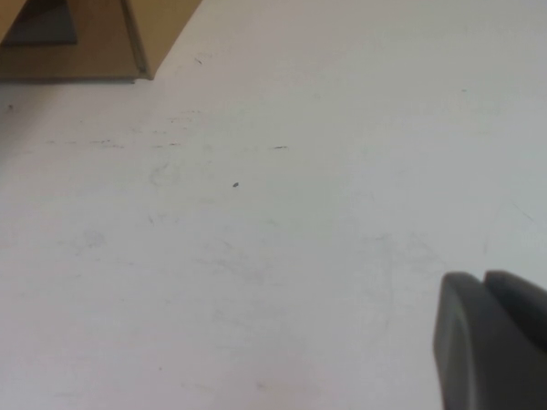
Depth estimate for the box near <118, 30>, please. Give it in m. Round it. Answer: 0.46 m
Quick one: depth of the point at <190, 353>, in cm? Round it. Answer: 27 cm
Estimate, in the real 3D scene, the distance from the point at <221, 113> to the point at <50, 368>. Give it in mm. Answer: 236 mm
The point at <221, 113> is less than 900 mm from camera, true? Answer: Yes
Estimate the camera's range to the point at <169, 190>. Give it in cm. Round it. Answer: 37 cm
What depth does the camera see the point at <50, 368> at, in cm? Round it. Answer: 27 cm
